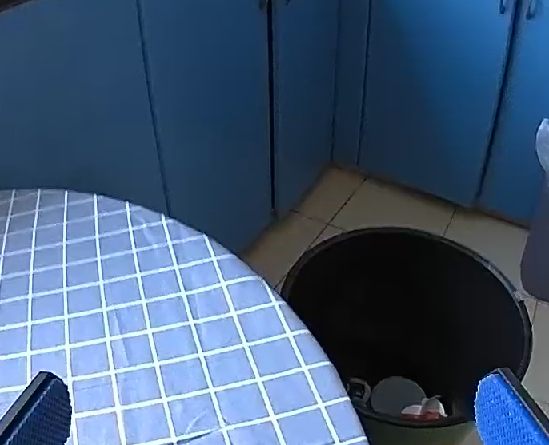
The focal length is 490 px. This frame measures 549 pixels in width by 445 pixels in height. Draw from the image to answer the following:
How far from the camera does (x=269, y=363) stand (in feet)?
0.910

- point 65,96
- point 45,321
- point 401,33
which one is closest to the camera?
point 45,321

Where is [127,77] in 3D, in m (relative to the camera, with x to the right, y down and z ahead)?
(-0.218, -0.219, 0.695)

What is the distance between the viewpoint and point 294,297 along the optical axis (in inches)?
17.05

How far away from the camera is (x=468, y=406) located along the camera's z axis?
1.616 feet

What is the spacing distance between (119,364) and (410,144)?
122.8cm

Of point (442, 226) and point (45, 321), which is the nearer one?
point (45, 321)

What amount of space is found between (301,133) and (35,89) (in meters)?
0.812

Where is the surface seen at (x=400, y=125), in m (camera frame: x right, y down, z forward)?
(0.354, -0.277, 1.345)

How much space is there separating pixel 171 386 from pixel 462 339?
353 mm

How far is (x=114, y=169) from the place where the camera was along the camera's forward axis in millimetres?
735

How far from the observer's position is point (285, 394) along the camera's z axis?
26.1cm

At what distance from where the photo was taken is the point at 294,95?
45.98 inches

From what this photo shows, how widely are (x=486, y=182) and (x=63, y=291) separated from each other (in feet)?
4.049

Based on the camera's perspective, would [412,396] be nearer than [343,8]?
Yes

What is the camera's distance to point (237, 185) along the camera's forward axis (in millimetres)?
1088

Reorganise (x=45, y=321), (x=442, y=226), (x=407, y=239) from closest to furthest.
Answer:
(x=45, y=321)
(x=407, y=239)
(x=442, y=226)

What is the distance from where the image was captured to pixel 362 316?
1.776ft

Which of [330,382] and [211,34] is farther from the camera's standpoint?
[211,34]

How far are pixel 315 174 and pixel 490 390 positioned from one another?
1.369 meters

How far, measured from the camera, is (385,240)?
0.483 m

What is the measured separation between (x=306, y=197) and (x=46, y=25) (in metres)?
1.008

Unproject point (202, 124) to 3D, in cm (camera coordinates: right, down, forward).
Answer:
(-13.4, -18.4, 90.3)
